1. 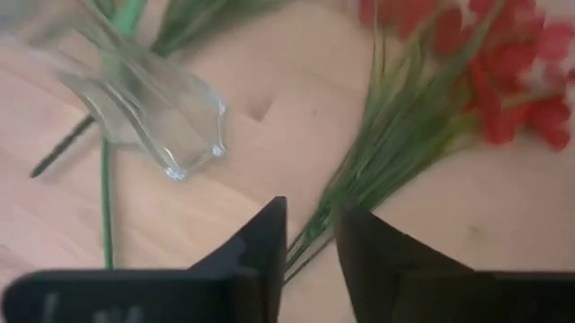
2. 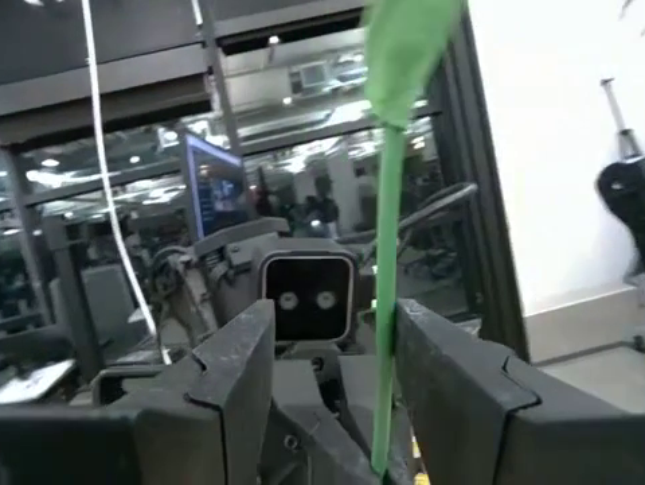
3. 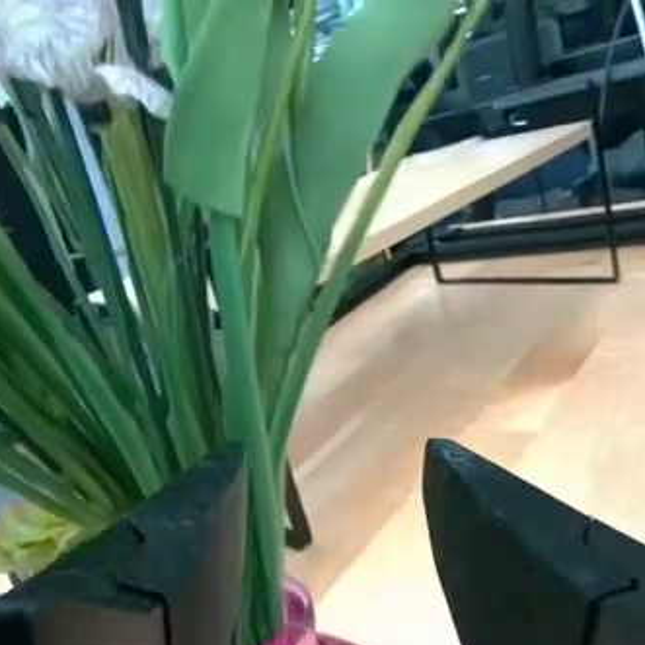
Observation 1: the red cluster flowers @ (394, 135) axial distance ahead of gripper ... 3 inches
